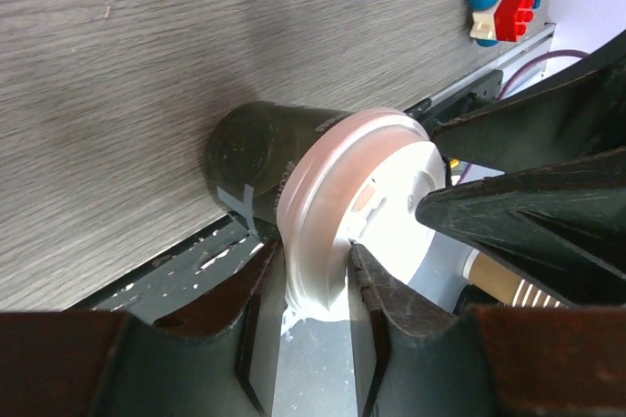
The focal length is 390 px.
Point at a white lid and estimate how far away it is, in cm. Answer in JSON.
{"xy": [370, 168], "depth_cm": 13.2}
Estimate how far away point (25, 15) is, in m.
0.135
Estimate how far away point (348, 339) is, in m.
0.417
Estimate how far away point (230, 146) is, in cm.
18.9
